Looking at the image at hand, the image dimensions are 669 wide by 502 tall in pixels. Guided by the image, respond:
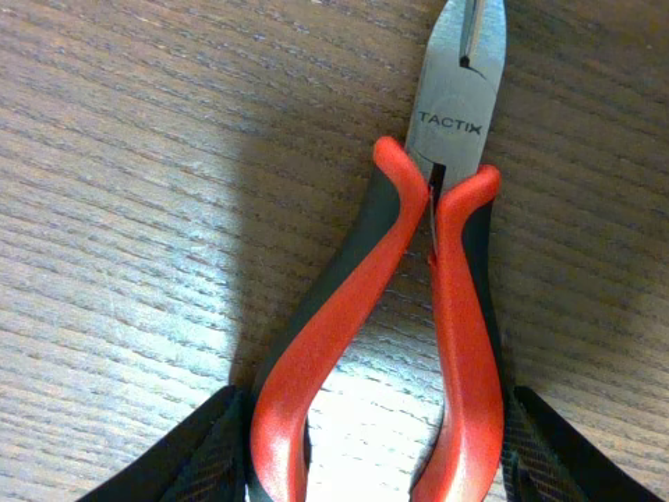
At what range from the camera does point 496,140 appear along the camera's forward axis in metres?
0.079

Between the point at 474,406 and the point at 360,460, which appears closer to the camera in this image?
the point at 474,406

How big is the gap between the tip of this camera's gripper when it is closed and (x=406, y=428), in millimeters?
9

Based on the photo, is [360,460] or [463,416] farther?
[360,460]

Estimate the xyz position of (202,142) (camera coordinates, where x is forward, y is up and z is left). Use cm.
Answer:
(8.5, 2.0, 2.4)

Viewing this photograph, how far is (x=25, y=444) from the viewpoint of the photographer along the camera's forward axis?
0.350 ft

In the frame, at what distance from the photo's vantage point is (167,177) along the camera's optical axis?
0.086 metres

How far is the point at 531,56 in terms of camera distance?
0.246ft

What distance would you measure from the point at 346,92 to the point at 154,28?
0.111 feet

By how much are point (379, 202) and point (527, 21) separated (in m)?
0.040

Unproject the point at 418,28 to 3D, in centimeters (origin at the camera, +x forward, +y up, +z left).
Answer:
(7.5, 3.8, -1.4)

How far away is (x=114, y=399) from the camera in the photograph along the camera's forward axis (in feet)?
0.333

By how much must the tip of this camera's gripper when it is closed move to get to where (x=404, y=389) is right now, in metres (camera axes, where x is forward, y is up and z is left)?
(0.001, 0.004, -0.006)

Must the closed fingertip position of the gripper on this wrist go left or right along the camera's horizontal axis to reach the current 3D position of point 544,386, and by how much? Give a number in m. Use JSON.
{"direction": "right", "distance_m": 0.036}

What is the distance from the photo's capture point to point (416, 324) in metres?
0.091

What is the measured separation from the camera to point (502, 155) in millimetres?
80

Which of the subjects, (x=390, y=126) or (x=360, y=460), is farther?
(x=360, y=460)

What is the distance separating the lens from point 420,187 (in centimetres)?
7.4

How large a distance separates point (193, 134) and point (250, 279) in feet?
0.094

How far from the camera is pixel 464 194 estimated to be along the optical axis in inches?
2.92

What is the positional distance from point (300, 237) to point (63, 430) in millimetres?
70

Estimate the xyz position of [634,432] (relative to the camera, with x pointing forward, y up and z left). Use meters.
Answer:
(0.095, -0.041, -0.067)

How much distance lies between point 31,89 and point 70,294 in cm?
3.8
